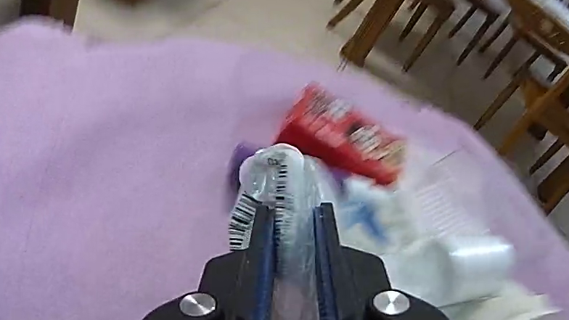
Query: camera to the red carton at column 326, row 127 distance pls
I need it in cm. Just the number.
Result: 31.2
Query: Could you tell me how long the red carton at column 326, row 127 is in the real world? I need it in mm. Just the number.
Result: 90
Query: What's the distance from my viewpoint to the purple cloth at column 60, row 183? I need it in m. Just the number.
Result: 0.226
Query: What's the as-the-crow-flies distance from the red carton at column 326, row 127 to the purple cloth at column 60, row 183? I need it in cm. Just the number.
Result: 17.9
